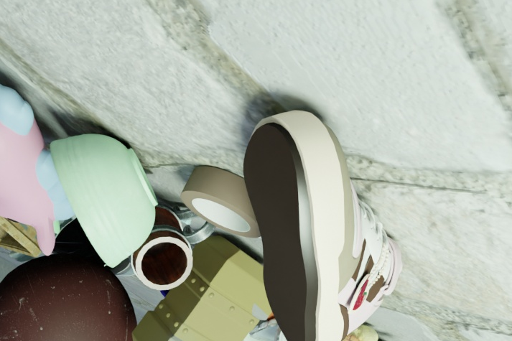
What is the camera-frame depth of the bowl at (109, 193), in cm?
70.6
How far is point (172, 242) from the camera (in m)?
0.75
